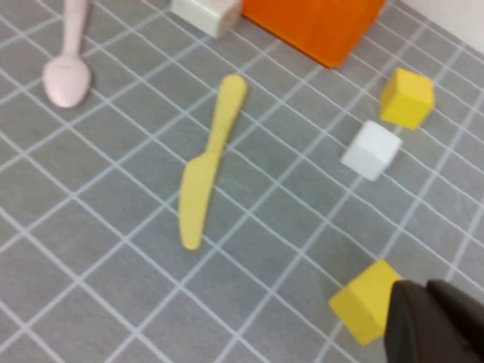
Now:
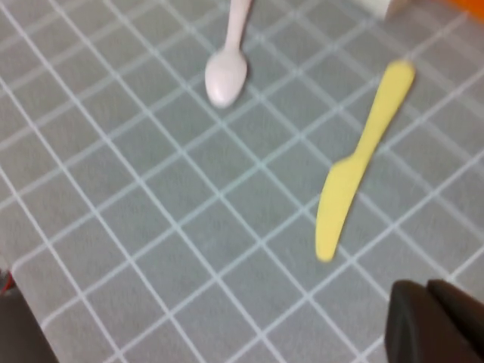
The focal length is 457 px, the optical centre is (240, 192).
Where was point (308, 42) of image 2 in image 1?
[149, 55]
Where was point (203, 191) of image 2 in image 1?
[54, 193]
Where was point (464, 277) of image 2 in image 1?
[312, 252]
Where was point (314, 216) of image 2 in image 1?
[176, 210]
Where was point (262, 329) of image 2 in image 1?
[136, 326]
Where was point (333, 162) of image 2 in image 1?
[187, 160]
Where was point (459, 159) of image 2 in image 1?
[291, 155]
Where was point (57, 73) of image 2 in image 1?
out of view
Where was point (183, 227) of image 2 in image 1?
[33, 232]
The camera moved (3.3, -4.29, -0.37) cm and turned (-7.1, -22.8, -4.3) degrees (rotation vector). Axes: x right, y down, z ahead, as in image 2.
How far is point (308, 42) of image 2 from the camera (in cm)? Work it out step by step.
Match in image 1: (149, 55)
Lens distortion: small
Without the rotation = (149, 55) rotated by (7.1, 22.8, 4.3) degrees = (347, -11)
Shift in y = -11 - 42 = -53 px
Pixels from centre = -11 - 192 = -203 px
Depth = (focal length · move down - pixels from centre · move ahead) / shift = (457 · (-4.29) - (-203) · (-0.37)) / (-53) = (-1960.53 - 75.11) / (-53) = -2035.64 / (-53) = 38.4 cm
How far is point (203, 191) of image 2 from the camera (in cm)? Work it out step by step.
Match in image 1: (54, 193)
Lens distortion: small
Without the rotation = (54, 193) rotated by (7.1, 22.8, 4.3) degrees = (247, 131)
Shift in y = 131 - 191 = -60 px
Pixels from centre = 131 - 192 = -61 px
Depth = (focal length · move down - pixels from centre · move ahead) / shift = (457 · (-4.29) - (-61) · (-0.37)) / (-60) = (-1960.53 - 22.57) / (-60) = -1983.1 / (-60) = 33.1 cm
